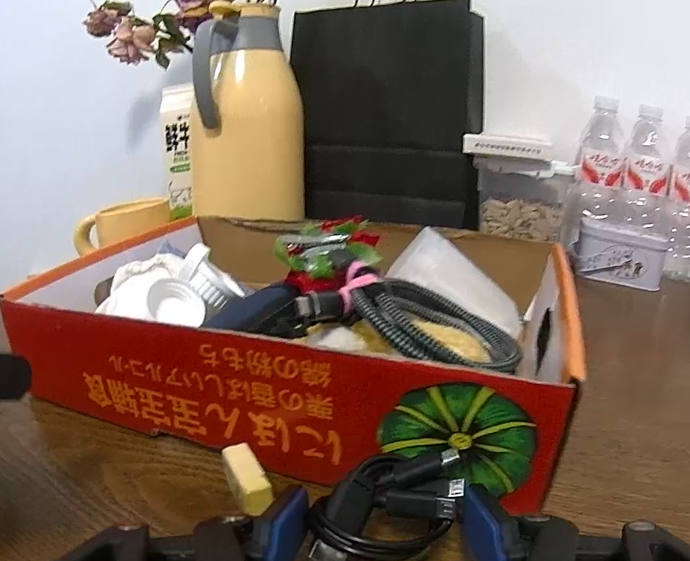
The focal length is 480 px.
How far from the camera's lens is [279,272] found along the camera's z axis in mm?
442

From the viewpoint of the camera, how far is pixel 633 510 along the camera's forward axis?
0.566ft

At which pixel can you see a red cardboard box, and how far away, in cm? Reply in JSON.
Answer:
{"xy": [269, 393], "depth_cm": 19.0}

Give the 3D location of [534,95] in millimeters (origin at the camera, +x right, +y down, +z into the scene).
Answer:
(255, -272, 610)

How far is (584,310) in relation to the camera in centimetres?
41.5

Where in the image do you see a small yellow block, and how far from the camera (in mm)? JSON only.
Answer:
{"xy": [248, 478], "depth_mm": 176}

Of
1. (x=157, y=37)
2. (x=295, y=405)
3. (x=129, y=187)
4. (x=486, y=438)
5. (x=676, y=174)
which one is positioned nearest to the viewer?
(x=486, y=438)

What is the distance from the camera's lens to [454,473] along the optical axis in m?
0.167

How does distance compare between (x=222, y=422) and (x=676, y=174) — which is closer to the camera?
(x=222, y=422)

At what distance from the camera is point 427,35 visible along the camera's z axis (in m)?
0.540

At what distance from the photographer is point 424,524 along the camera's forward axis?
0.175 m

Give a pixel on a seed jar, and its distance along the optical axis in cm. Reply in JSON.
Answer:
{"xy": [519, 199], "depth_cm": 53.9}

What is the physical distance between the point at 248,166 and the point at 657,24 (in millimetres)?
578

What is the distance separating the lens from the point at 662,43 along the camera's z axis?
50.5 centimetres

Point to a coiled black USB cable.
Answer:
[386, 517]

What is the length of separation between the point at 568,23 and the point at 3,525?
2.541 ft

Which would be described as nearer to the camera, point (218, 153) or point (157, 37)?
point (218, 153)

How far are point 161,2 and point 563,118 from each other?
771 millimetres

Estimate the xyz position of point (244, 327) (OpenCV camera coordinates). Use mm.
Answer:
(-52, 23, 248)

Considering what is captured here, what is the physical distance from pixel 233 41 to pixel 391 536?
1.760ft

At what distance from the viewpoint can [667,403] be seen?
0.848 ft
